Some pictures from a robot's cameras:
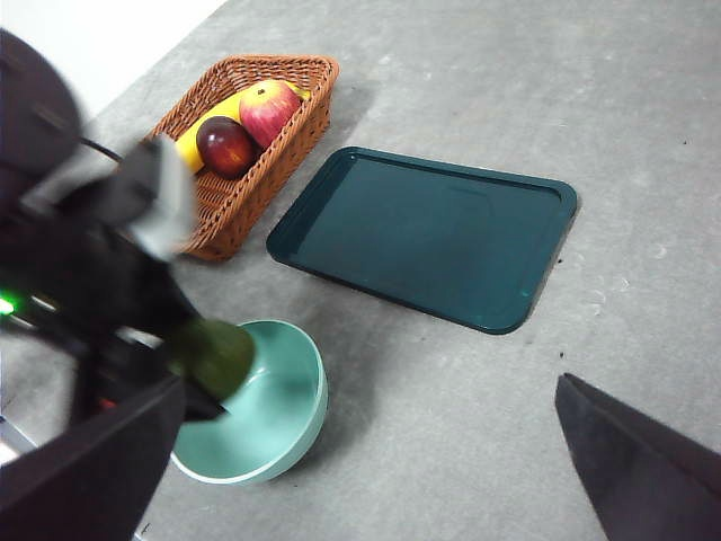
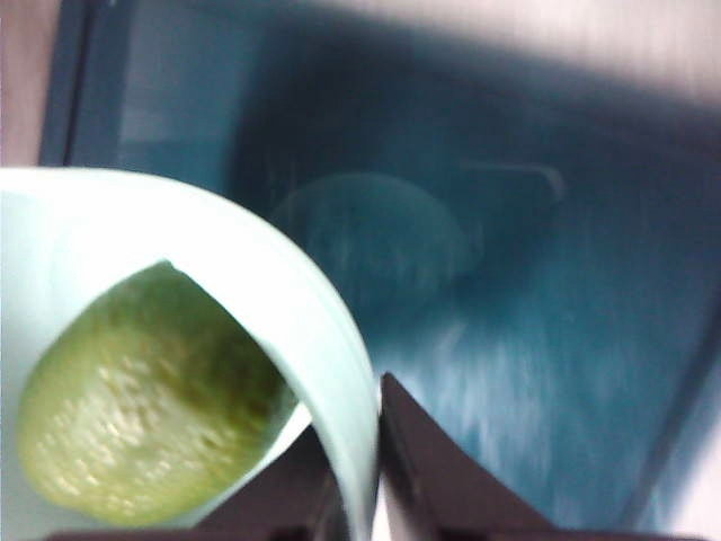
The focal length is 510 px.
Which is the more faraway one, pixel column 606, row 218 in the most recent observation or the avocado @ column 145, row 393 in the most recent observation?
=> pixel column 606, row 218 in the most recent observation
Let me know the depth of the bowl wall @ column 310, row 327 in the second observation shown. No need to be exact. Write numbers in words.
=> ten centimetres
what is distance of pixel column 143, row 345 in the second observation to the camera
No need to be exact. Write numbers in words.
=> eleven centimetres
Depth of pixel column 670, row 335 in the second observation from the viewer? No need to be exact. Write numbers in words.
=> sixteen centimetres
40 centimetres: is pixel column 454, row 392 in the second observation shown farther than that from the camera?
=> no
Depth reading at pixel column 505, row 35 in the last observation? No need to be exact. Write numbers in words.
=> sixteen centimetres
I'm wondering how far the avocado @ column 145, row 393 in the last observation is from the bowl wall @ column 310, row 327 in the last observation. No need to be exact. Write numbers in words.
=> four centimetres
